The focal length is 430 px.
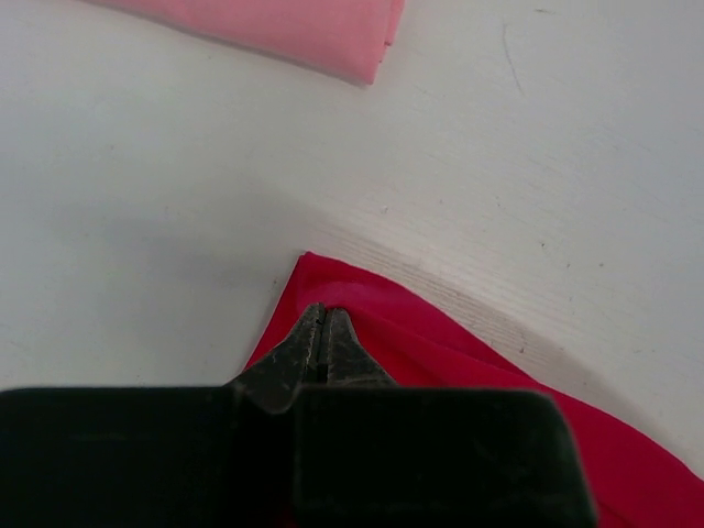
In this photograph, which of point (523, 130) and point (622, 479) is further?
point (523, 130)

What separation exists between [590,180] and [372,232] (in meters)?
0.13

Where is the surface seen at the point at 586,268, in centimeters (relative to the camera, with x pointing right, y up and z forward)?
(13.8, 0.0, 24.3)

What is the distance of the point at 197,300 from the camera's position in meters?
0.23

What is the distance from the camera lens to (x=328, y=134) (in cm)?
22.9

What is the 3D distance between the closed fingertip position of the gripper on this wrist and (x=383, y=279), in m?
0.08

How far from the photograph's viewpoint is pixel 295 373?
88 millimetres

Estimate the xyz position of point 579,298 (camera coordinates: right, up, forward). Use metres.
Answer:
(0.133, -0.017, 0.243)

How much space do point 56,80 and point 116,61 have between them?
0.03 metres

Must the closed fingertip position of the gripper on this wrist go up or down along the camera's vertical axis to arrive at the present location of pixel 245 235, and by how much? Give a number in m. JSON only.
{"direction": "up", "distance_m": 0.034}

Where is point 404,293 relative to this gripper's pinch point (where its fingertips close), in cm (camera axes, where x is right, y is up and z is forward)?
(3.7, 0.4, 7.7)

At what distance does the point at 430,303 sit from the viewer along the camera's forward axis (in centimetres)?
23.6

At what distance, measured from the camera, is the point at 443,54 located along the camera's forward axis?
233 millimetres

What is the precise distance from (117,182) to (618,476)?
28.8cm

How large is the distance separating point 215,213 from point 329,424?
0.21 m

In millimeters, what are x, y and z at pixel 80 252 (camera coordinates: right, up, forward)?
(-136, 8, 221)

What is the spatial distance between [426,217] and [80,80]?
0.631ft

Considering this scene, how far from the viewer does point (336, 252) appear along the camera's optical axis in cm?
23.1

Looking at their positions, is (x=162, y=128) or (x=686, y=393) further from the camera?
(x=686, y=393)

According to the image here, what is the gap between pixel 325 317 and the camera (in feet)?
0.43

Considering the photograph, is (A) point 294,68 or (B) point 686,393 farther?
(B) point 686,393

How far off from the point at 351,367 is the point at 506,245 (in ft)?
0.58

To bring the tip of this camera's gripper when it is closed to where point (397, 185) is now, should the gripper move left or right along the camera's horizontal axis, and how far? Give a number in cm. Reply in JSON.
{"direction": "right", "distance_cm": 3.4}

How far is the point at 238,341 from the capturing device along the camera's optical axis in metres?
0.23

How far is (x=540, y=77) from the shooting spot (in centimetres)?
23.8
